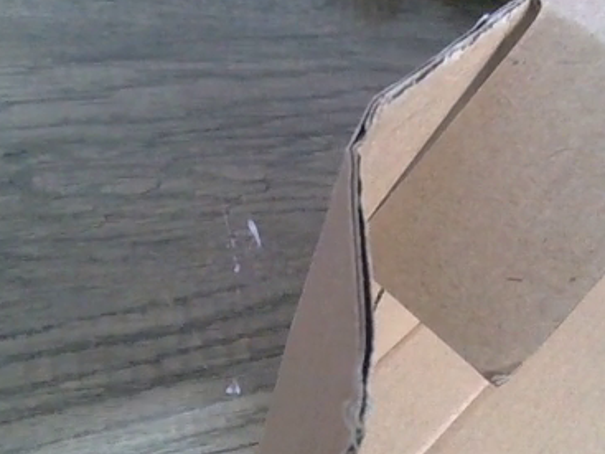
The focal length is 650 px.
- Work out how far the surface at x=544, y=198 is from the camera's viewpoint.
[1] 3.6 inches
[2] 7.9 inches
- 1
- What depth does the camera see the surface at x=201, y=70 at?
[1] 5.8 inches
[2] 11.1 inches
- 2
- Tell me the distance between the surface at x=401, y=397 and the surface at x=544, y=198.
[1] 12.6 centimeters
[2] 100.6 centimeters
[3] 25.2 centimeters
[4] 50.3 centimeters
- 1
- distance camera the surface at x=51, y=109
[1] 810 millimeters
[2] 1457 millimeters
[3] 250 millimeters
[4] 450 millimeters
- 3
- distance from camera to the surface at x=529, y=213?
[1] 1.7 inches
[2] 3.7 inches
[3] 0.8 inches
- 2
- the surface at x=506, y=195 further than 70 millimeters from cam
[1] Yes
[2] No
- 1
